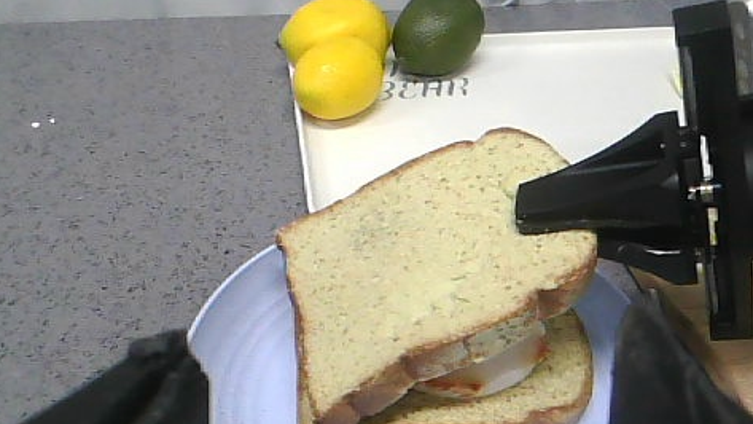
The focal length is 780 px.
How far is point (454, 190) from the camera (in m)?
0.36
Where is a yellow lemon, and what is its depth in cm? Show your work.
Position in the image: (338, 77)
Edge pixels: (293, 78), (381, 78)
Span in the image = 381 - 293 = 88 px
Physical span ~ 6.3 cm
Depth = focal length * physical span / span in the image = 780 * 6.3 / 88 = 55.8 cm
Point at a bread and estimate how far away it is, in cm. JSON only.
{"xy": [540, 408], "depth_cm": 34.8}
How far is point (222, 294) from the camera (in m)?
0.39
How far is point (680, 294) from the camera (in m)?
0.42
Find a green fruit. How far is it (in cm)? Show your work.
Position in the image: (441, 26)
Edge pixels: (404, 10), (470, 54)
Span in the image = sqrt((470 - 404)**2 + (54 - 10)**2) = 79 px
Physical span ~ 6.2 cm
Depth = focal length * physical span / span in the image = 780 * 6.2 / 79 = 61.2 cm
